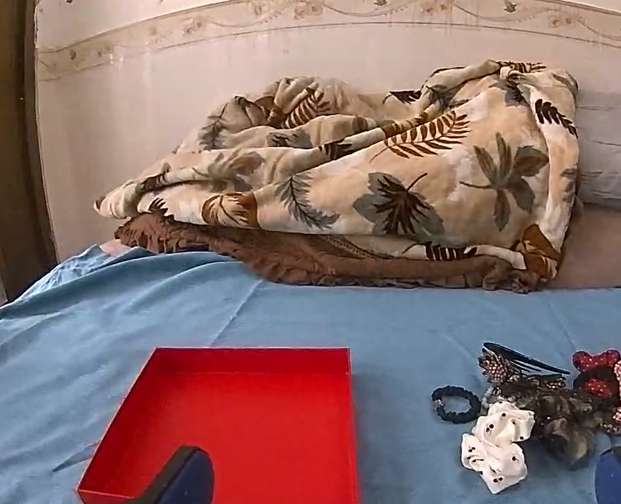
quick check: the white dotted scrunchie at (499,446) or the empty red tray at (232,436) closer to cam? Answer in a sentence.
The white dotted scrunchie is nearer the lens.

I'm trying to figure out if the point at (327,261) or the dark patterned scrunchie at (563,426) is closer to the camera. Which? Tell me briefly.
Should be the dark patterned scrunchie at (563,426).

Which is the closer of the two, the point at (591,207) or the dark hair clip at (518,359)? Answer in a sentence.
The dark hair clip at (518,359) is nearer the lens.

